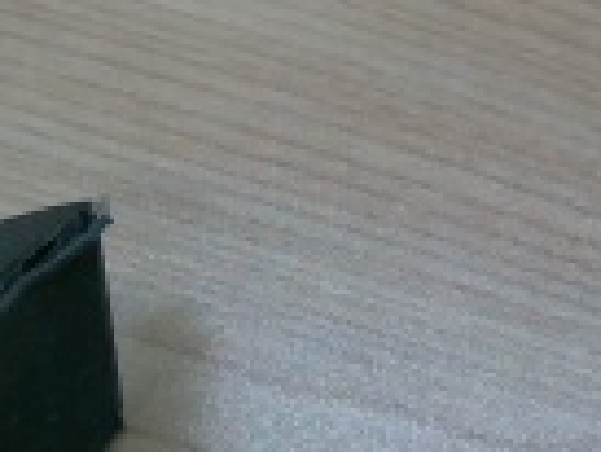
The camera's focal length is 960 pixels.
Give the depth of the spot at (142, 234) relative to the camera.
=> 4.4 inches
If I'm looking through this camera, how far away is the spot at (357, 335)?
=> 4.0 inches
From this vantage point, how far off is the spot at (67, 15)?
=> 5.0 inches
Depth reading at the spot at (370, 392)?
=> 3.9 inches
